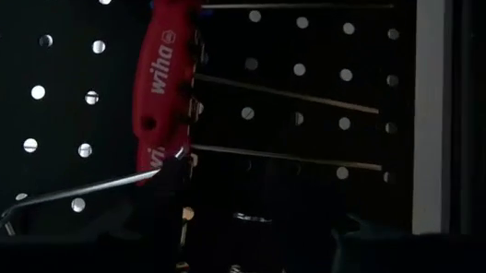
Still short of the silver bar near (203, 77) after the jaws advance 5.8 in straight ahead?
no
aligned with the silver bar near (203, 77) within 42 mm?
yes
